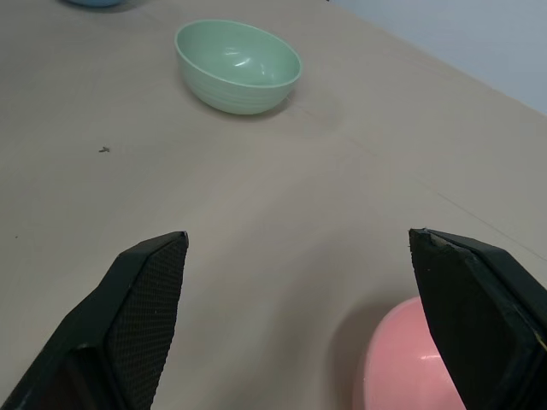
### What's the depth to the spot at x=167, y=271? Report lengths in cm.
8.4 cm

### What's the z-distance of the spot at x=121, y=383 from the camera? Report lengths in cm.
6.1 cm

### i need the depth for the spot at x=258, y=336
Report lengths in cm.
21.2 cm

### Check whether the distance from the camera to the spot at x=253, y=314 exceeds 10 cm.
Yes

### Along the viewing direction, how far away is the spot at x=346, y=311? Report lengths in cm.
23.9 cm

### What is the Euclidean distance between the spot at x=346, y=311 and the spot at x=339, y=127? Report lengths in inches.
8.7 in

